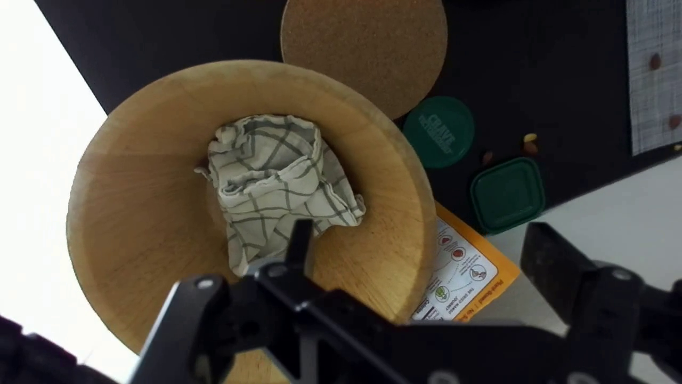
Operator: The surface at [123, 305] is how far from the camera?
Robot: Looks like 34.9 centimeters.
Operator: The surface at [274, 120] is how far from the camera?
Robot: Looks like 37.5 centimeters.
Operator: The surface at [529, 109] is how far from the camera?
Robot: Looks like 48.2 centimeters.
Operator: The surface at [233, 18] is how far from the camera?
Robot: Looks like 42.5 centimeters.
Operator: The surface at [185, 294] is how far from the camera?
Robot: Looks like 10.3 centimeters.
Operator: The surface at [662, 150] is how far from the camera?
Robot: Looks like 51.8 centimeters.
